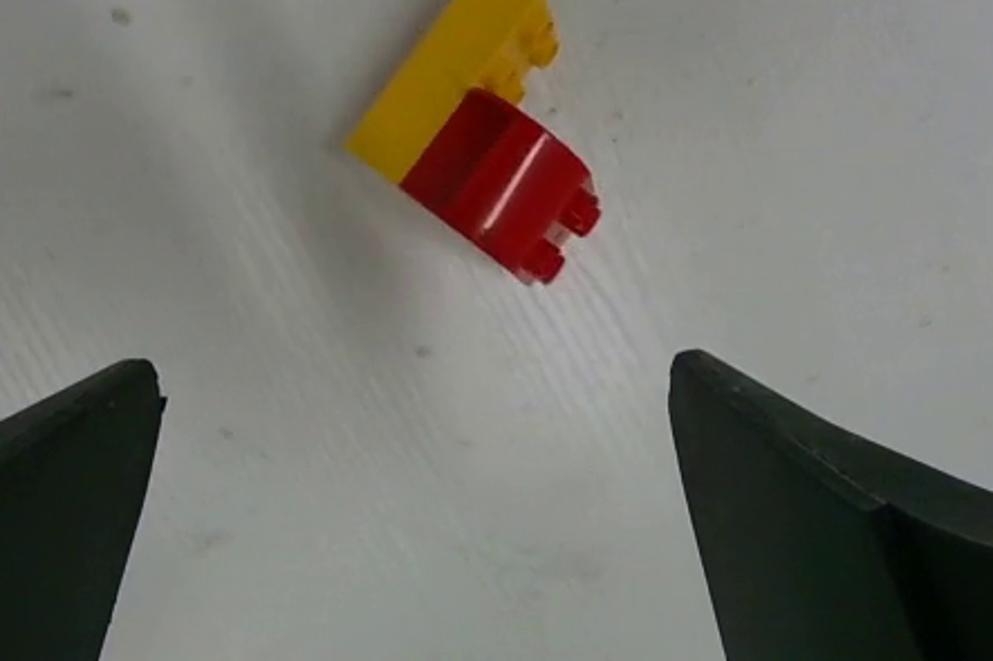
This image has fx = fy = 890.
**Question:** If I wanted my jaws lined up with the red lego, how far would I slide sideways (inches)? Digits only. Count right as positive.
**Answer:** +0.7

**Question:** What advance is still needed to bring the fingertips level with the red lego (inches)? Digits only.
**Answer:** 2.7

